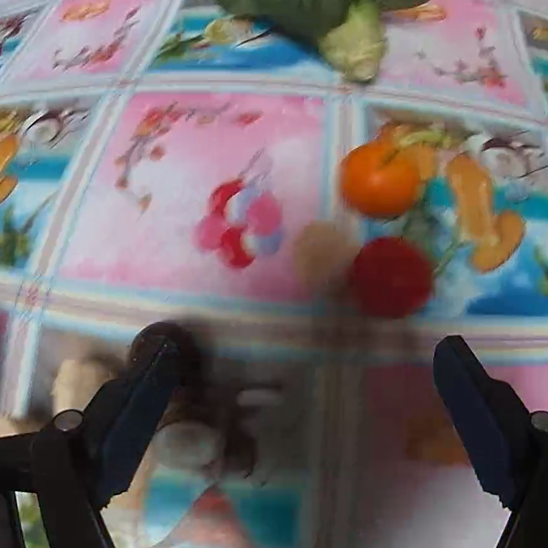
- What's the grasp width for the red round fruit at x=390, y=273? No need to be exact.
- 0.03 meters
- Jaw opening for the small orange at x=380, y=176? No need to be exact.
- 0.04 meters
- please estimate depth for the small orange at x=380, y=176
No need to be exact.
- 0.16 meters
- Guess how far the red round fruit at x=390, y=273 is from the lens. No need to be exact.
- 0.14 meters
- What distance separates the small orange at x=380, y=176 from the red round fruit at x=390, y=273? No need to be exact.
- 0.04 meters
